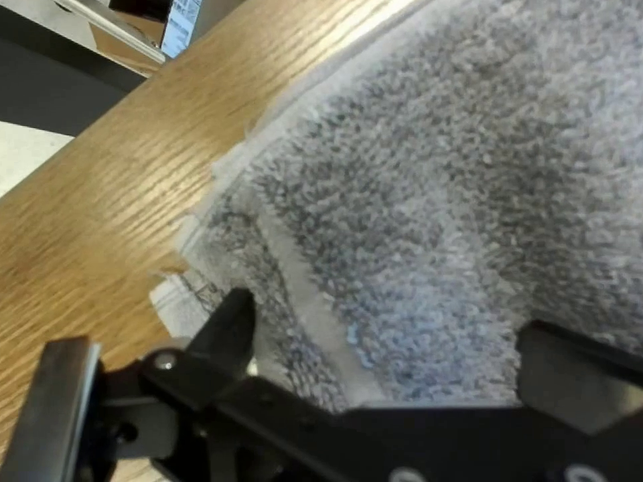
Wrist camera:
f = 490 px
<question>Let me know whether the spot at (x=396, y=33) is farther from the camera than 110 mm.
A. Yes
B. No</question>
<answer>A.</answer>
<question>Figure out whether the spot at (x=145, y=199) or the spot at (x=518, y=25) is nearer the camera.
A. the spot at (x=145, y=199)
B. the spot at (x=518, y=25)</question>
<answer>B.</answer>
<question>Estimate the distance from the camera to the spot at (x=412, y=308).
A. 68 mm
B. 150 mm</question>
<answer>B.</answer>
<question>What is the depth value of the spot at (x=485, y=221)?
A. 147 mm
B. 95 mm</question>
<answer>A.</answer>
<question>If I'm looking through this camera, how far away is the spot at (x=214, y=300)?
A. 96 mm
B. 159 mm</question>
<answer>B.</answer>
